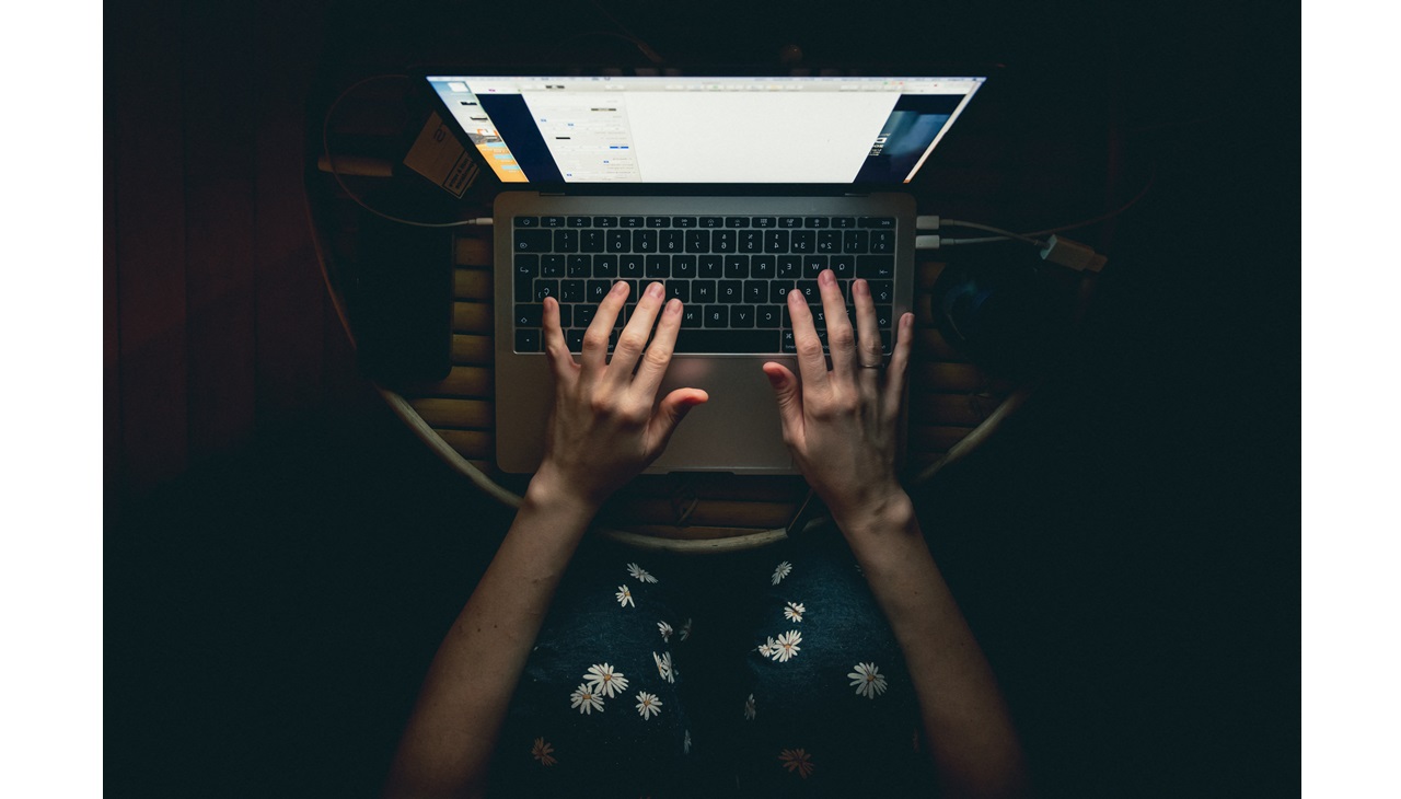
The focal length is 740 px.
How far are the laptop keyboard at (699, 273) and the laptop at (695, 224) from each other? No need to be exact. Reply in plain English.
Answer: Roughly 32 mm.
Are the camera and the black keyboard key at (727, 340) separated by more than 300 mm?
Answer: Yes.
The laptop screen at (705, 126) closer than 870 mm to the lens?
Answer: Yes.
